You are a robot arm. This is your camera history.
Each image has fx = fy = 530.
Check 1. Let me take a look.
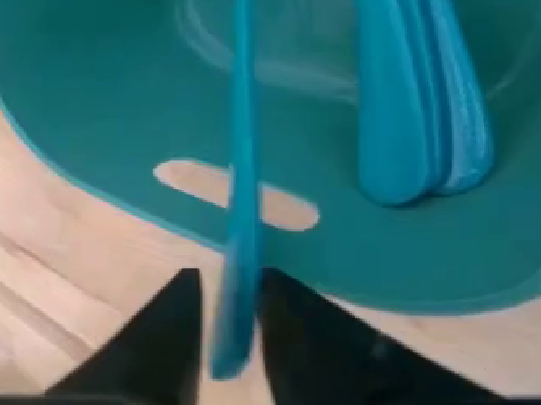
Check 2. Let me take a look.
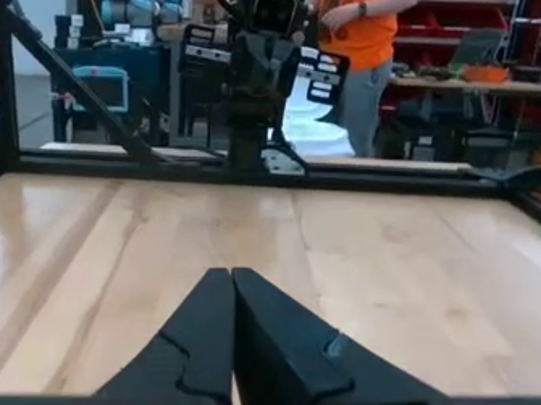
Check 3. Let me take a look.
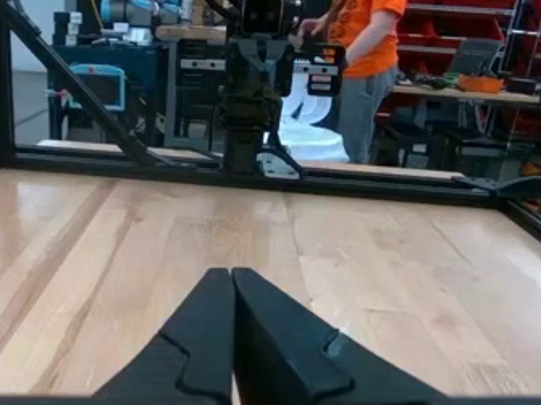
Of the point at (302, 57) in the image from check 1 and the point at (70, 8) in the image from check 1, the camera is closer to the point at (70, 8) in the image from check 1.
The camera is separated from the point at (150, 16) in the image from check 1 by 6.8 inches.
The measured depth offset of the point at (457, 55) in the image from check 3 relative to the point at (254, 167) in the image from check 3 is 116.3 inches.
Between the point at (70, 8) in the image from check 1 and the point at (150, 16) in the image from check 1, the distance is 1.4 inches.
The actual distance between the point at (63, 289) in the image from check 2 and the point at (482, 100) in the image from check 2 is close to 125.8 inches.
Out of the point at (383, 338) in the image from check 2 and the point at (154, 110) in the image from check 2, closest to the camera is the point at (383, 338) in the image from check 2.
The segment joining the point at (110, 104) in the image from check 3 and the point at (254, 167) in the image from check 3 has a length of 80.4 inches.
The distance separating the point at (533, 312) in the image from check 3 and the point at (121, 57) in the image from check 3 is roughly 94.9 inches.
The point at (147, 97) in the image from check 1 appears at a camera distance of 6.7 inches.
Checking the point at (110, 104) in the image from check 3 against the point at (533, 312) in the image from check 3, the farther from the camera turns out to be the point at (110, 104) in the image from check 3.
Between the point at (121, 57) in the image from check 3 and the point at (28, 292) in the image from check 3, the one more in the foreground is the point at (28, 292) in the image from check 3.
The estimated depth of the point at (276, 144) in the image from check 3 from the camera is 31.0 inches.
